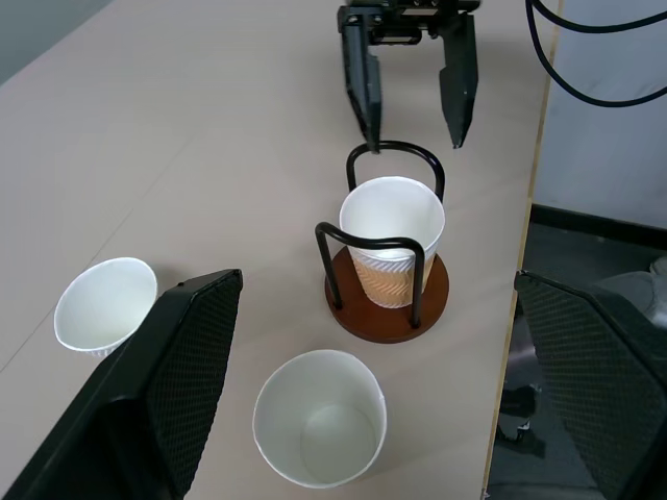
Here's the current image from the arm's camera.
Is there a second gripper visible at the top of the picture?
Yes, a second black gripper is visible at the top.
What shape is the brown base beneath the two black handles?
Round, like a disc
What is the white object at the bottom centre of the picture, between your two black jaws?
An empty white cup
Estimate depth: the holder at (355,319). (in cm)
Approximately 33.4cm
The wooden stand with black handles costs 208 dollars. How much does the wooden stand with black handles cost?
208 dollars
